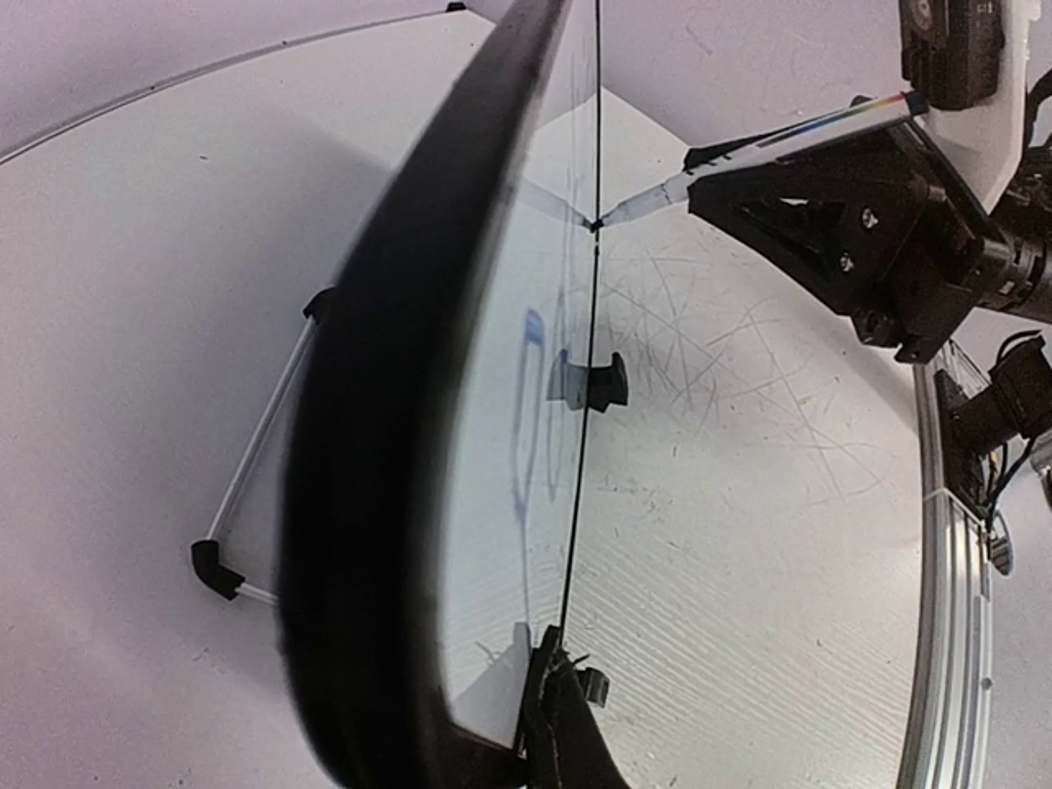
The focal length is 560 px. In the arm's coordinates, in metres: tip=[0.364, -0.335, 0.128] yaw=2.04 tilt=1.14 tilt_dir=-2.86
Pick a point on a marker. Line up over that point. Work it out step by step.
Marker: pixel (878, 114)
Where the gripper would land: (394, 707)
Gap right in the picture ≈ 0.098 m
Gap up in the picture ≈ 0.143 m
Picture right, in the arm's axes = (cos(yaw), sin(yaw)) = (cos(2.04), sin(2.04)) = (-0.452, 0.892)
Picture up, in the arm's axes = (-sin(yaw), cos(yaw)) = (-0.892, -0.452)
Move = gap right × picture right + gap up × picture up = 0.098 × (-0.452, 0.892) + 0.143 × (-0.892, -0.452) = (-0.172, 0.023) m
Target = tip + move = (0.364, -0.335) + (-0.172, 0.023) = (0.192, -0.312) m
Distance to move = √((-0.172)² + 0.023²) = 0.174 m
Lined up before the move (within 0.02 m)? 0.174 ≥ 0.02, so no
